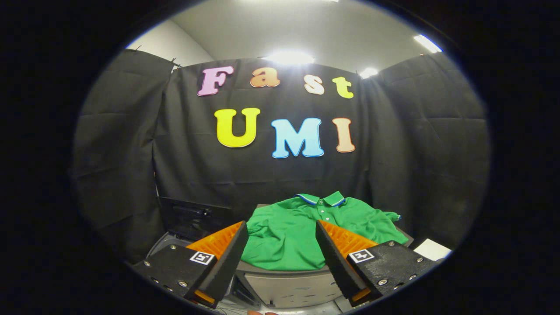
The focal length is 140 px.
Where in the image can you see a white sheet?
(432, 249)

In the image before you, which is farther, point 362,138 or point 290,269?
point 362,138

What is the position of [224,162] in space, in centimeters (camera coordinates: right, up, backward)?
(-39.7, 1.1, -91.5)

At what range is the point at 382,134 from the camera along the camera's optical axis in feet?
2.999

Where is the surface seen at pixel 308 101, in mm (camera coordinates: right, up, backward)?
(195, 540, -978)

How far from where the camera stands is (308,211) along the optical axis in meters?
0.367

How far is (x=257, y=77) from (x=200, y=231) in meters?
1.195

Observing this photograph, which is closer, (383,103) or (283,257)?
(283,257)

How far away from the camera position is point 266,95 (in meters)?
0.950

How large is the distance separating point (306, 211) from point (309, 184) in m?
0.626

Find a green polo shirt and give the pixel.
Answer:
(302, 227)

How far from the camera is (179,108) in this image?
29.40 inches

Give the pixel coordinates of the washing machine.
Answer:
[164, 243]

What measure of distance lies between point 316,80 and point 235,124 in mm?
793

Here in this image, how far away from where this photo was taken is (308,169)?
3.233 feet

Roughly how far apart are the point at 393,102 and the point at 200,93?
1.546 m

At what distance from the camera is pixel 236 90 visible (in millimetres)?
909

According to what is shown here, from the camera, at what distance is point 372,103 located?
3.215 feet

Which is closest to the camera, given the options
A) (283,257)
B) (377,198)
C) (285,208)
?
(283,257)

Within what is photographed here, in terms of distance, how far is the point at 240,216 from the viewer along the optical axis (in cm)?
91.7
